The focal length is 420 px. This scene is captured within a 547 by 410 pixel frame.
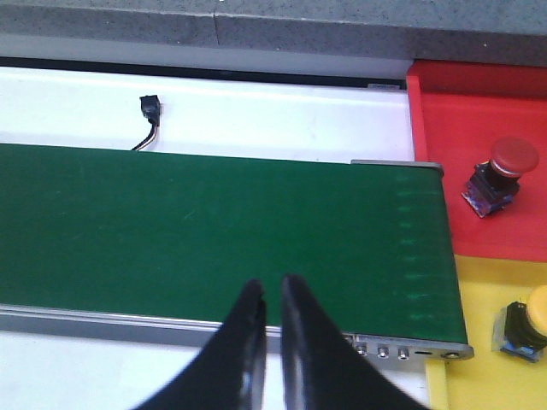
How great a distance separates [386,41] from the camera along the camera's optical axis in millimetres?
449

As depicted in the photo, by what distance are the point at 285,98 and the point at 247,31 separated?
0.298 feet

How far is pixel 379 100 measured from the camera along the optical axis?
505 millimetres

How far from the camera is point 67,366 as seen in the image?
1.127 ft

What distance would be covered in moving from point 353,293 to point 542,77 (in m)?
0.35

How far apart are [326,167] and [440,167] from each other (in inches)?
3.81

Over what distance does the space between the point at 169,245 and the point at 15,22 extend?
359 millimetres

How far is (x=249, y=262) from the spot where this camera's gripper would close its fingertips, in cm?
20.3

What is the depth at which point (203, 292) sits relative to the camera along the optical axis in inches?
12.05

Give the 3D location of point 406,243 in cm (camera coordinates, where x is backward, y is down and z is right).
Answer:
(-32.4, 3.7, 10.4)

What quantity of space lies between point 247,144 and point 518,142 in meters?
0.26

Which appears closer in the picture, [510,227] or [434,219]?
[434,219]

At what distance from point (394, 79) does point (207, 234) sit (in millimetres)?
320

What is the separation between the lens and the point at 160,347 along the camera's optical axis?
351 mm

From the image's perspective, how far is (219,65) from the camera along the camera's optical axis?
0.53 metres

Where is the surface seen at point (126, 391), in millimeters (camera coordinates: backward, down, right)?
(-332, 154, -113)

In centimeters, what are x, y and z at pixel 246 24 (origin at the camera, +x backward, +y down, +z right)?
(-45.2, -18.3, -2.6)

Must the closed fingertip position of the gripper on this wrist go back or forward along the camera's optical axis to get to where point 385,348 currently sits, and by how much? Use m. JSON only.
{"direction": "forward", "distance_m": 0.171}

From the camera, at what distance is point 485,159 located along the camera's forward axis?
1.483ft

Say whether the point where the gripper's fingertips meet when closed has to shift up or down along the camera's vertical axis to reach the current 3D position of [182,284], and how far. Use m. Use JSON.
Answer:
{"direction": "down", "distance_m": 0.034}

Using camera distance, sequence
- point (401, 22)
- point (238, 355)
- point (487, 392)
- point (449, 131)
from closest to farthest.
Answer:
point (238, 355), point (487, 392), point (401, 22), point (449, 131)

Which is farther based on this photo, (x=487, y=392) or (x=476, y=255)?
(x=476, y=255)

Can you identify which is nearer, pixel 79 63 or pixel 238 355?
pixel 238 355

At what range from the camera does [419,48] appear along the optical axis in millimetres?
451

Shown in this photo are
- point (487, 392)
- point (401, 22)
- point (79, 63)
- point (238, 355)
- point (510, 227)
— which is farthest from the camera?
point (79, 63)

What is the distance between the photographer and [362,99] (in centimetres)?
50.6

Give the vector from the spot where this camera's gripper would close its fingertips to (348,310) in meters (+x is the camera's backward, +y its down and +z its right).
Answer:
(-0.180, 0.049, 0.051)
